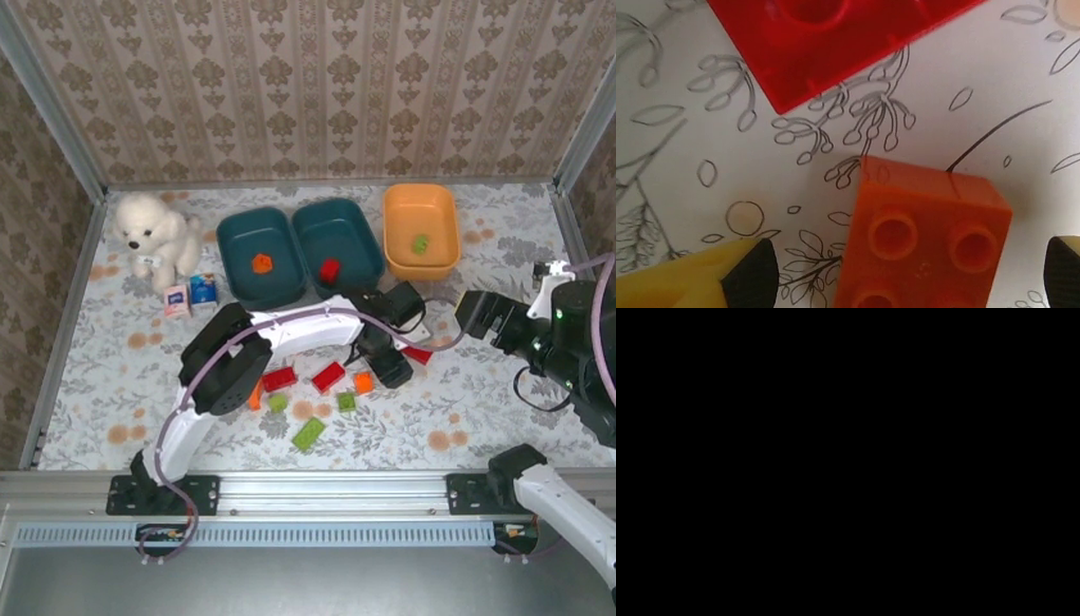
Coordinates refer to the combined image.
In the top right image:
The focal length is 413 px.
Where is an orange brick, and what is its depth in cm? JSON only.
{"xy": [920, 257], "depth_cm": 8.3}
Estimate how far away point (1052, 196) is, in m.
0.104
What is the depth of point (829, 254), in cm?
10.1
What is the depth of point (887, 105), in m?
0.096
